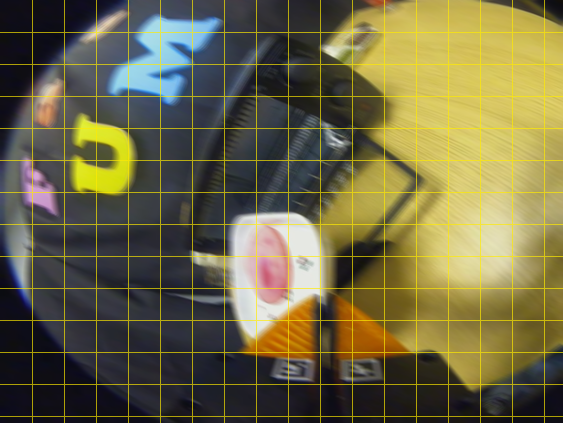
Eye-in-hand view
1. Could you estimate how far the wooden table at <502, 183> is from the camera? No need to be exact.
12 cm
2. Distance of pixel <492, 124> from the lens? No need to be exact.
12 cm
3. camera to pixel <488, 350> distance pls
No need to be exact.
9 cm
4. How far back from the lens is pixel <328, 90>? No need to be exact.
21 cm
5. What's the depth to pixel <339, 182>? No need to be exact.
29 cm
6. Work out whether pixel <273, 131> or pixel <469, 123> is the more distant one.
Pixel <273, 131>
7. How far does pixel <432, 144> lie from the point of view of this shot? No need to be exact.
19 cm
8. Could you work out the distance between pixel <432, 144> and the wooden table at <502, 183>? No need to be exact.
9 cm
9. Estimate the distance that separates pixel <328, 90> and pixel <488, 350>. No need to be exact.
35 cm
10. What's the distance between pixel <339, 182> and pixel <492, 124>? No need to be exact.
21 cm
